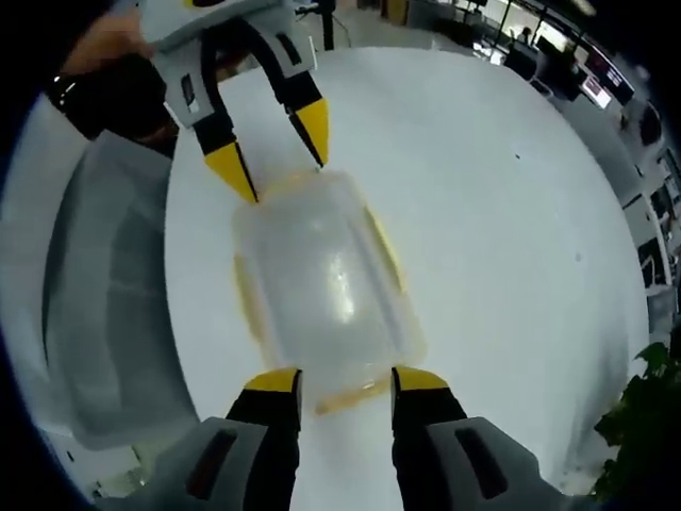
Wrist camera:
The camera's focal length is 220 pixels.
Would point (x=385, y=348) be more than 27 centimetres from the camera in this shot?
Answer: nope
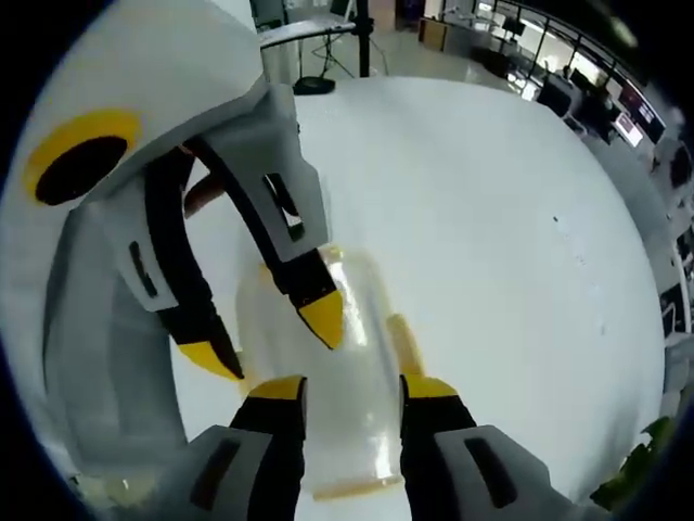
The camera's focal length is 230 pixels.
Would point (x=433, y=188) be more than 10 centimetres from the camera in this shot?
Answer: yep
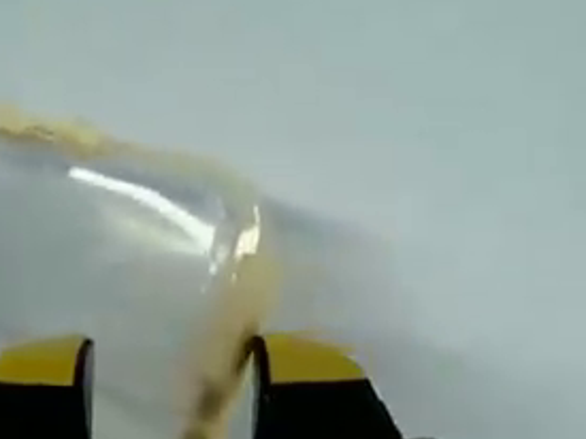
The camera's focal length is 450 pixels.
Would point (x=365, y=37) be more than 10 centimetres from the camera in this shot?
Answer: yep
